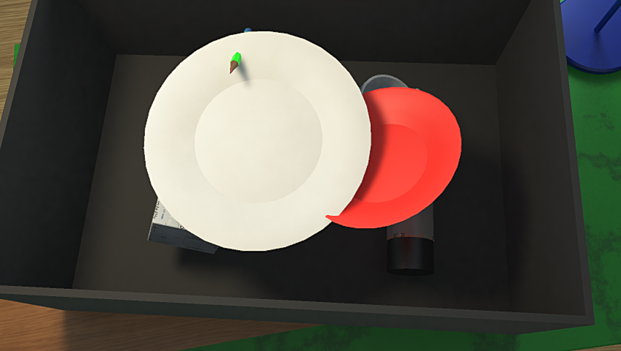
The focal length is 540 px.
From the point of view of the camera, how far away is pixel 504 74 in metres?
0.771

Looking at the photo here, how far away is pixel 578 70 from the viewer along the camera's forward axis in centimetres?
81.8

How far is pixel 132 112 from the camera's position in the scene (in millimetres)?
819

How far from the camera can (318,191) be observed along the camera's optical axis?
603mm

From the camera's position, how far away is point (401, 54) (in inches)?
31.80

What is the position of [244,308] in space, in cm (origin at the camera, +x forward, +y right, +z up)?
(53.9, -6.6, -13.3)

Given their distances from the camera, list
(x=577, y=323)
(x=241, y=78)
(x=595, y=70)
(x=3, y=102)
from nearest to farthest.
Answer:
(x=577, y=323), (x=241, y=78), (x=595, y=70), (x=3, y=102)

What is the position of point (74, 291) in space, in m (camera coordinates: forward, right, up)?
(0.519, -0.226, -0.111)

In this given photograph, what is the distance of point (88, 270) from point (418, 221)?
45.0 centimetres

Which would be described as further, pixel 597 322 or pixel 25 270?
pixel 597 322

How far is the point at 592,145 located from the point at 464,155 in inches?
7.24

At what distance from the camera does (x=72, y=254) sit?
0.736 m

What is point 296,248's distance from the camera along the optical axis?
743 mm

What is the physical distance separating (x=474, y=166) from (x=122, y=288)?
0.517m

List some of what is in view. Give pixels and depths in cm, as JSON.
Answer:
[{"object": "plate", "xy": [257, 141], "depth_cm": 62.6}]

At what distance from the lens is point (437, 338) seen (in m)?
0.703

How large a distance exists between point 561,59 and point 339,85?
0.239m

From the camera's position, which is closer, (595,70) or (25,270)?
(25,270)
